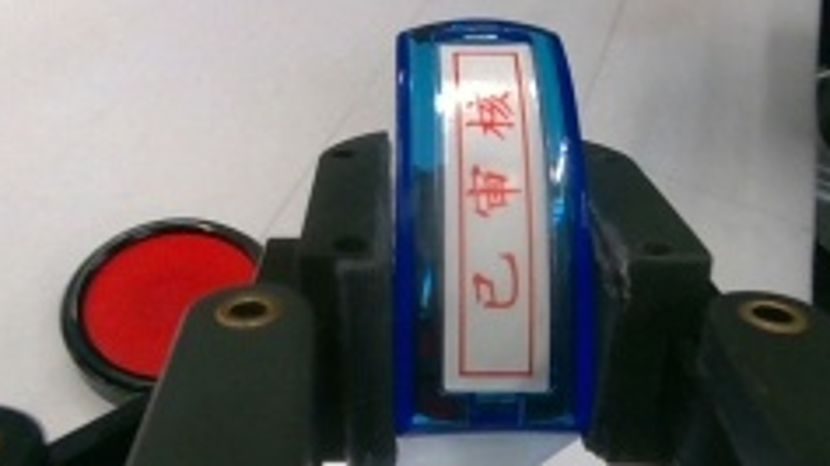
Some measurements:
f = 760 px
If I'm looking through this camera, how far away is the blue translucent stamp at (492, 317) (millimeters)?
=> Approximately 95 mm.
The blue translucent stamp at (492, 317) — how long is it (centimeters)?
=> Around 5.6 cm long.
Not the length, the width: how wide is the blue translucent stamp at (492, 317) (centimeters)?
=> 2.4 cm wide.
